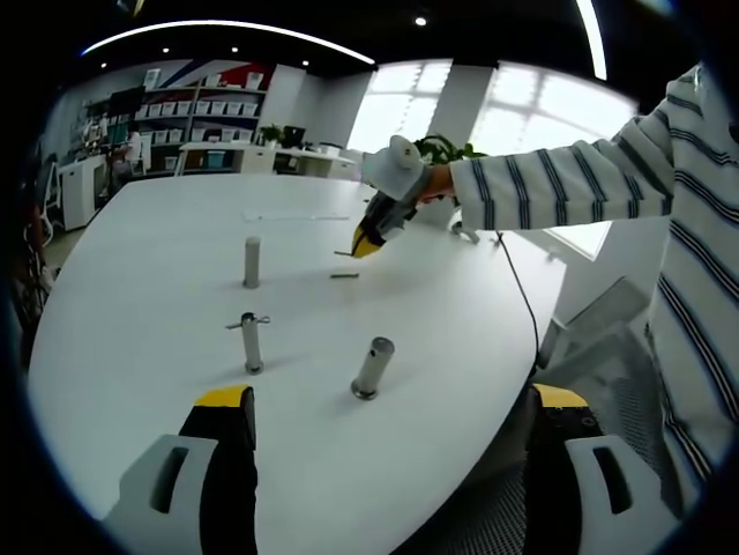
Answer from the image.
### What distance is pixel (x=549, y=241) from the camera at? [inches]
approximately 77.8 inches

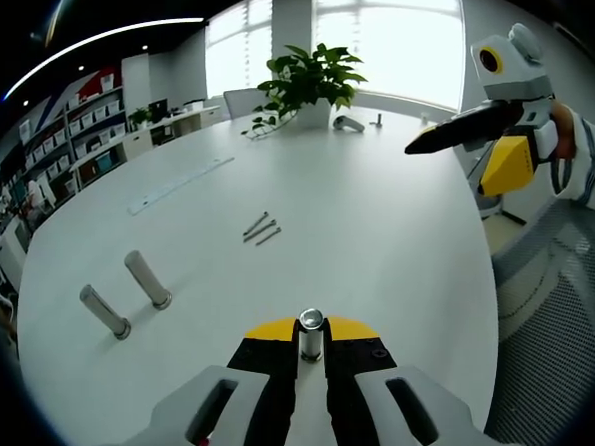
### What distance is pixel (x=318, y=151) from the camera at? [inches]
approximately 20.8 inches

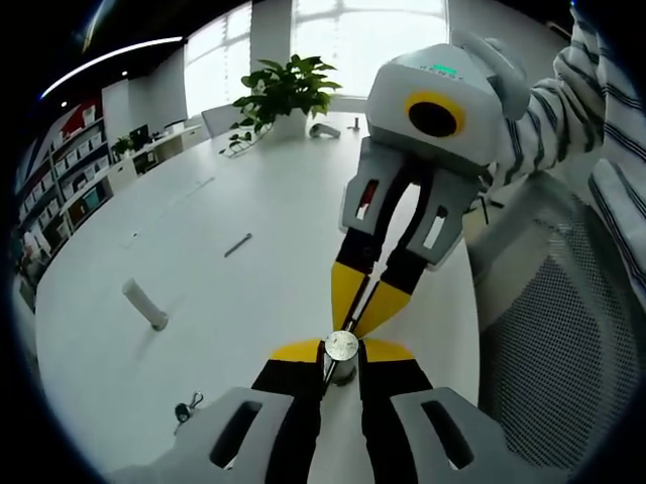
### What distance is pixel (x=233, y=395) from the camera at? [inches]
approximately 2.1 inches

